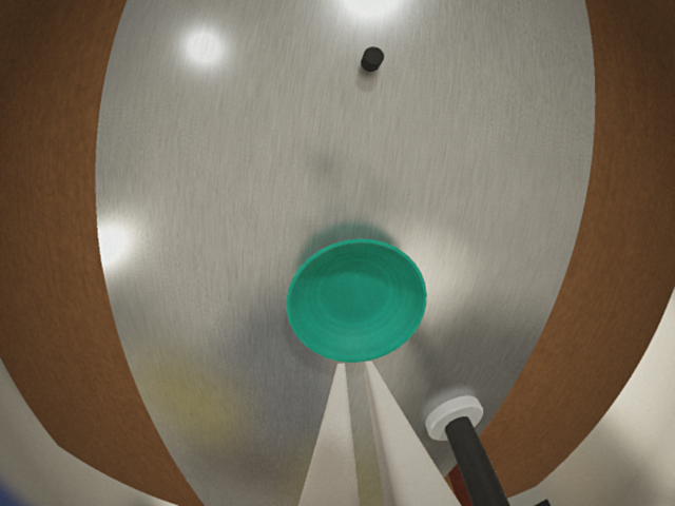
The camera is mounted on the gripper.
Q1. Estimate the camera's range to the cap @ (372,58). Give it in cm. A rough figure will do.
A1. approximately 18 cm

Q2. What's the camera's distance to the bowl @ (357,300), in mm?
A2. approximately 262 mm

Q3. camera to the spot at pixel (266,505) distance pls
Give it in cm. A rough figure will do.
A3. approximately 45 cm

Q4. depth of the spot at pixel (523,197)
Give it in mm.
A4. approximately 239 mm

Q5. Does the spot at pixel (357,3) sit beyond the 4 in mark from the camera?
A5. yes

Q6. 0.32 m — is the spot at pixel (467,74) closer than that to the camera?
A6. yes

